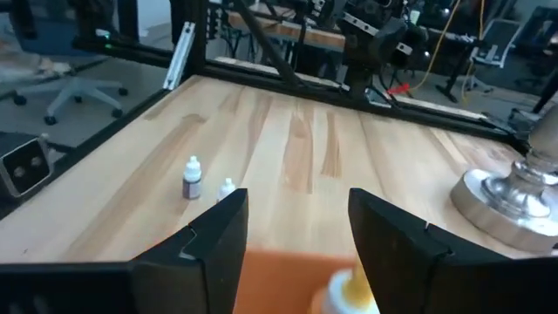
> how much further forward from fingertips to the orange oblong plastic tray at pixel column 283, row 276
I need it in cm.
4.4
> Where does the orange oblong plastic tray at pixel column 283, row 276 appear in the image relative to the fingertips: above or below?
Below.
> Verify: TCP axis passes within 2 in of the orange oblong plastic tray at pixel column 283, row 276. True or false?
False.
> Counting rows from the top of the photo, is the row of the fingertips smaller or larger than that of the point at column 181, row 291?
Smaller.
